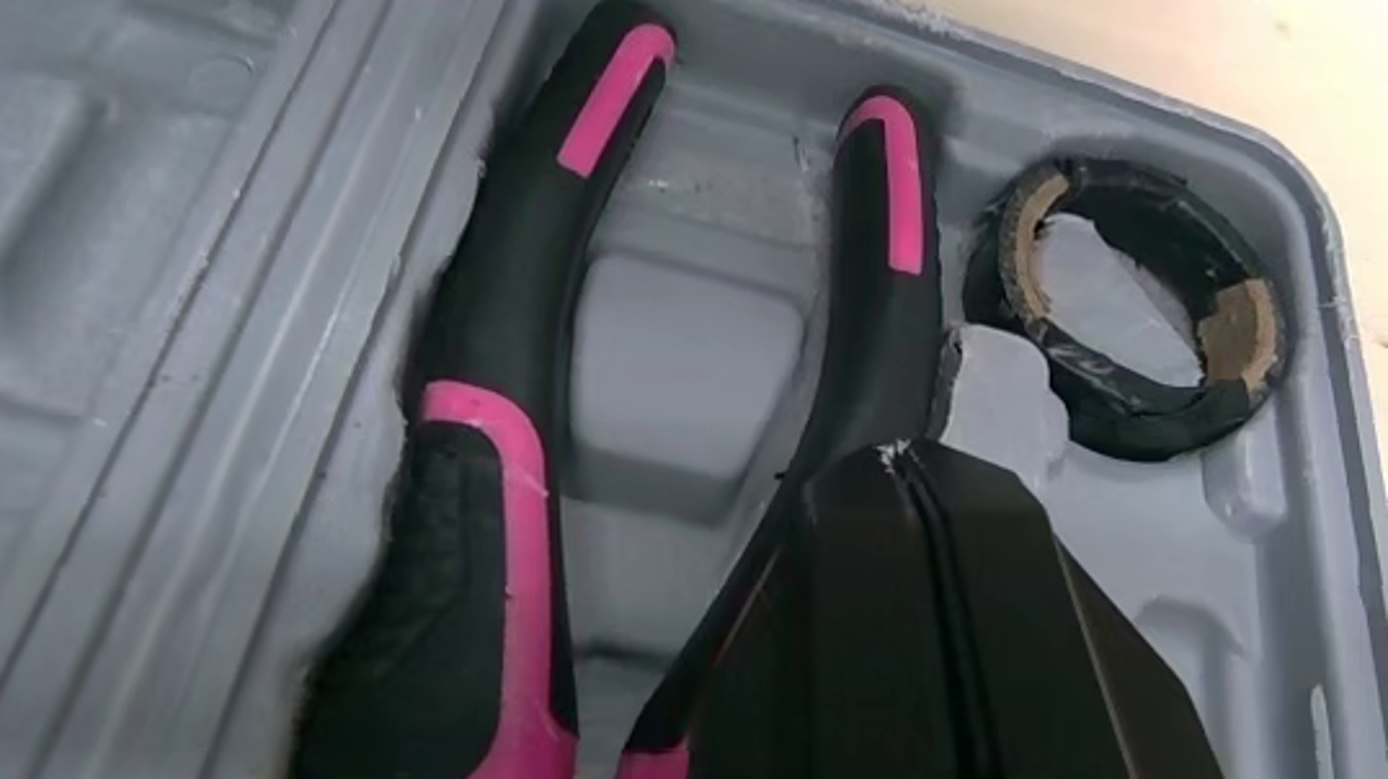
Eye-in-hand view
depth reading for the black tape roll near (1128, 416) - 12.7 cm
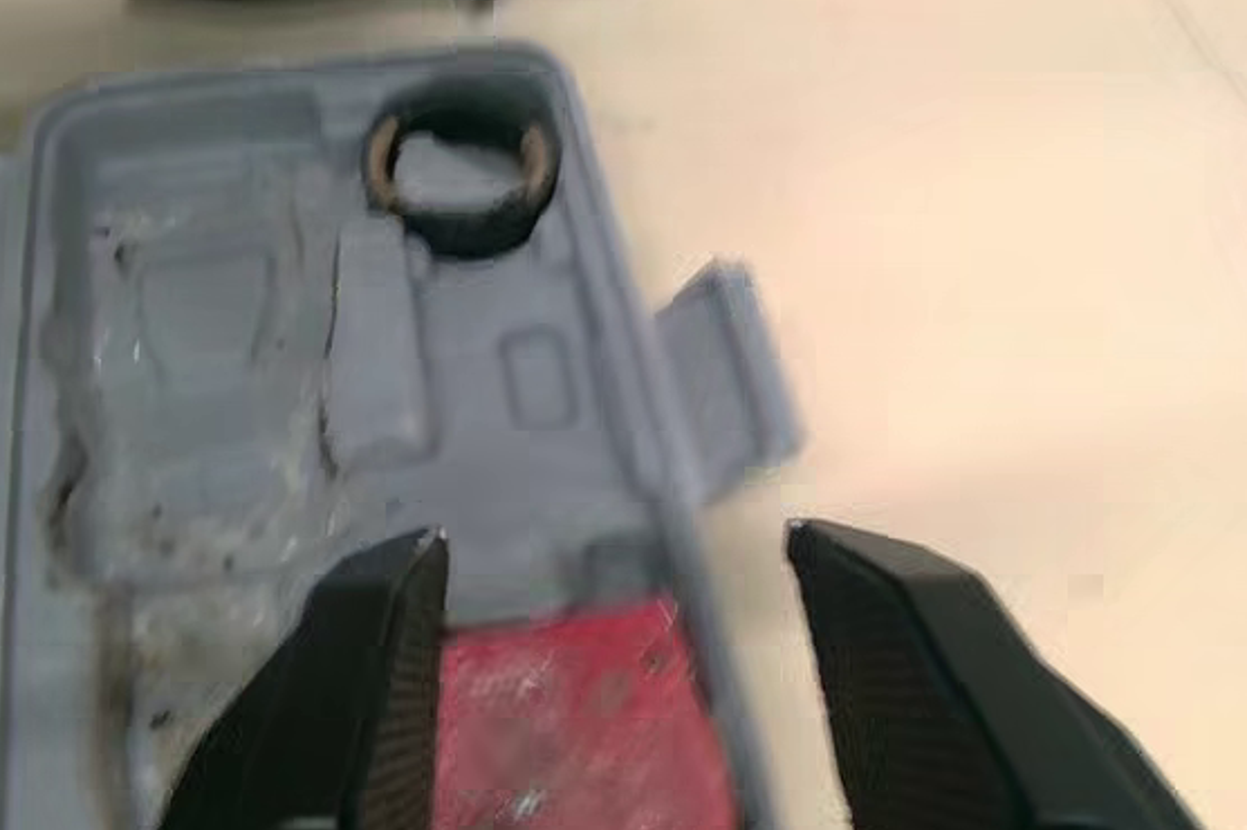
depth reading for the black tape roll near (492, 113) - 20.1 cm
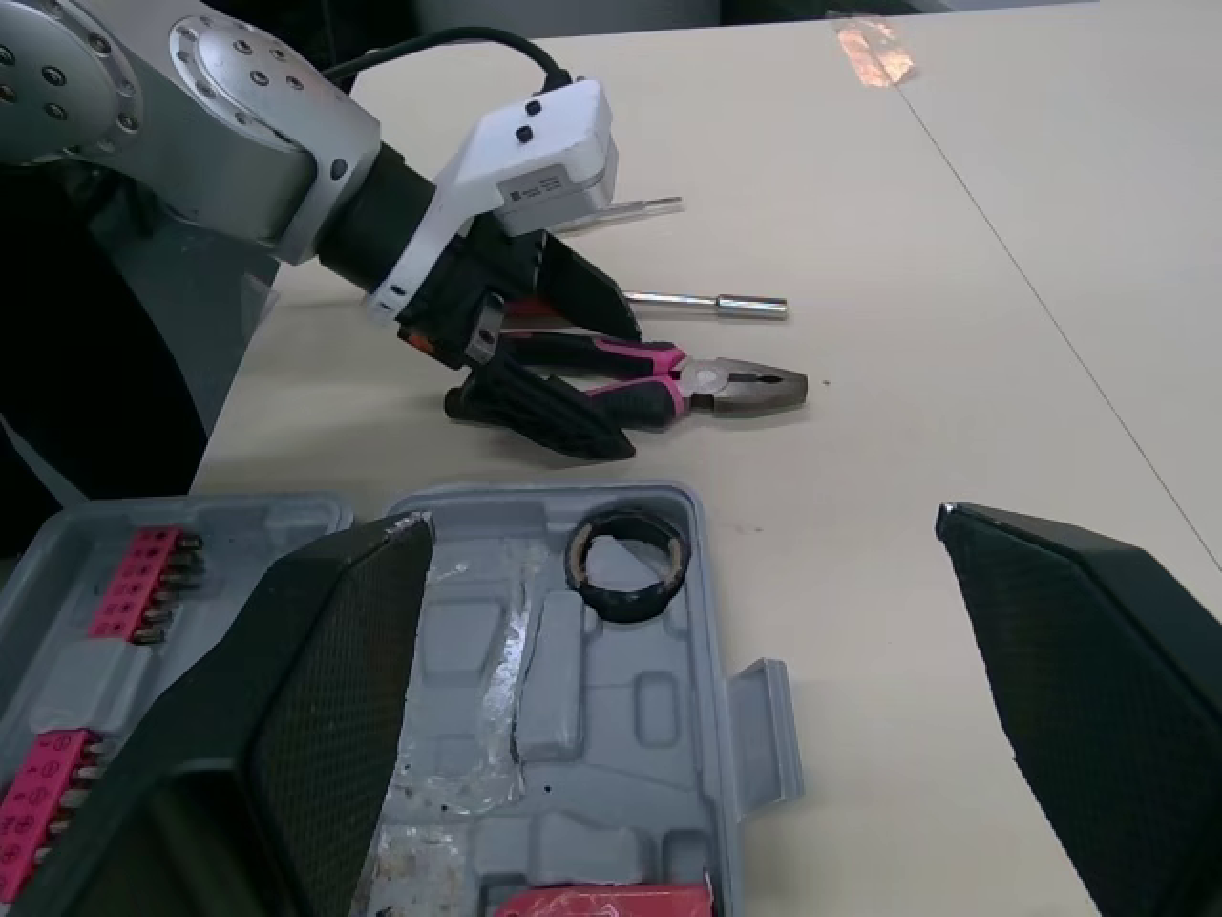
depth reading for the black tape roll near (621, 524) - 27.9 cm
